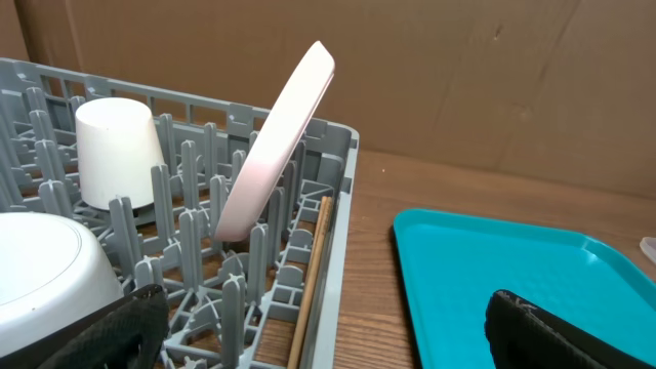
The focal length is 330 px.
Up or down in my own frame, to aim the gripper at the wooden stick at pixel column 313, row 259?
down
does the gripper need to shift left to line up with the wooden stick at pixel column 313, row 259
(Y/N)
Y.
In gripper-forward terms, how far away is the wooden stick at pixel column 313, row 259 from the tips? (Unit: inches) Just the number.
7.0
